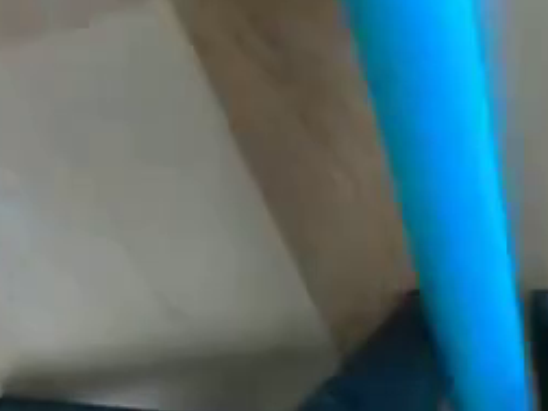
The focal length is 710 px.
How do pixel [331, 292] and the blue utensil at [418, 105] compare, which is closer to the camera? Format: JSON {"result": "blue utensil at [418, 105]"}
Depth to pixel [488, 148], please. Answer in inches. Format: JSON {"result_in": 2.9}
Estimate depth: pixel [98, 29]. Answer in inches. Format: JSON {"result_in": 3.5}
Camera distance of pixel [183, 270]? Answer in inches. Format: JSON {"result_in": 4.2}
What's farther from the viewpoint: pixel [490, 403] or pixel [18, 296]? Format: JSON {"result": "pixel [18, 296]"}
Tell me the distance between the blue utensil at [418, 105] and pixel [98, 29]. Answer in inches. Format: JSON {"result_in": 1.6}
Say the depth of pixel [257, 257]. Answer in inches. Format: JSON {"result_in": 4.1}
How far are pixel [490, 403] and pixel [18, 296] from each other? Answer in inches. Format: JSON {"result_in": 2.7}
